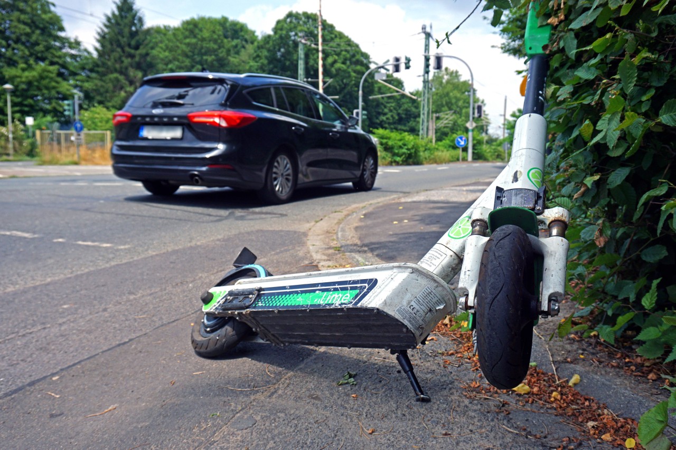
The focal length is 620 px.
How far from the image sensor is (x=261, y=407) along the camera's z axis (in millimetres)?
2363

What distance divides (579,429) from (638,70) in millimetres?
1399

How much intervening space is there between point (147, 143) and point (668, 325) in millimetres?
7103

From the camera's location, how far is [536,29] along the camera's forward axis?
9.35 ft

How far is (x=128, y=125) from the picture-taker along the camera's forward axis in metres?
8.32

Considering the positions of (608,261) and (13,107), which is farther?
(13,107)

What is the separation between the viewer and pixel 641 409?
232cm

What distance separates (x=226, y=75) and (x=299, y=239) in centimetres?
336

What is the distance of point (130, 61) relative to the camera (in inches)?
2987

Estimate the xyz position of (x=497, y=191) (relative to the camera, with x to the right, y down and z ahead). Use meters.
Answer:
(0.55, -0.11, 2.12)

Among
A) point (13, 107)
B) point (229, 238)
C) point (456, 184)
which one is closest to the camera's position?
point (229, 238)

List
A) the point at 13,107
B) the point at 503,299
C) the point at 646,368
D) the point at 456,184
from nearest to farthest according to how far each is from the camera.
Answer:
1. the point at 503,299
2. the point at 646,368
3. the point at 456,184
4. the point at 13,107

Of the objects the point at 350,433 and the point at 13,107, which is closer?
the point at 350,433

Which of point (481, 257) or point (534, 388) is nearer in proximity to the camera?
point (481, 257)

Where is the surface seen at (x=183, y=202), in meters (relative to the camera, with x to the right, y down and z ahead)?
(-2.17, -0.32, 8.66)

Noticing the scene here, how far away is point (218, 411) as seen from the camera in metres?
2.34

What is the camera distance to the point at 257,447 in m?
2.07

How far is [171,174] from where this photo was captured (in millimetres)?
7969

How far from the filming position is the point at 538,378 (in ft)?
8.37

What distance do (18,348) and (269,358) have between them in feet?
4.44

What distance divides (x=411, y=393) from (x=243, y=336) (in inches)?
32.6

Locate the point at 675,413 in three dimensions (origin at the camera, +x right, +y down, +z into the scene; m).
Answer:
(1.15, 0.64, 2.09)

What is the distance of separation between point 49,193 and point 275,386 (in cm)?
843
